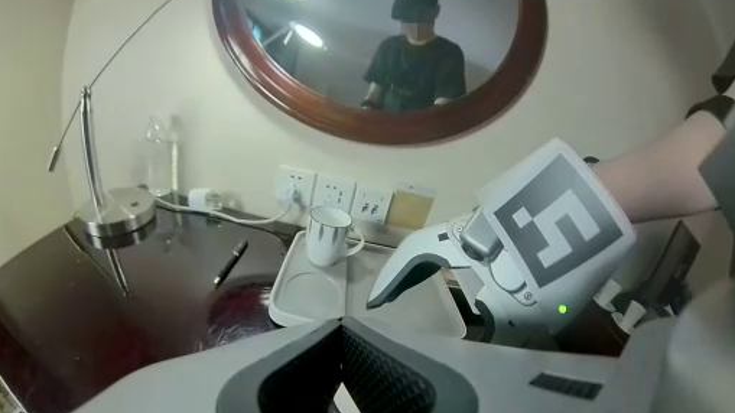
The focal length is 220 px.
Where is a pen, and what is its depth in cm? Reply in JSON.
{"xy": [244, 246], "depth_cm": 42.0}
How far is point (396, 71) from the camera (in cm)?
41.2
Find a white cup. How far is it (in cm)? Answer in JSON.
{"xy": [327, 230], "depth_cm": 36.3}
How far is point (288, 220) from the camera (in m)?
0.559
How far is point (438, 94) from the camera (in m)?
0.422
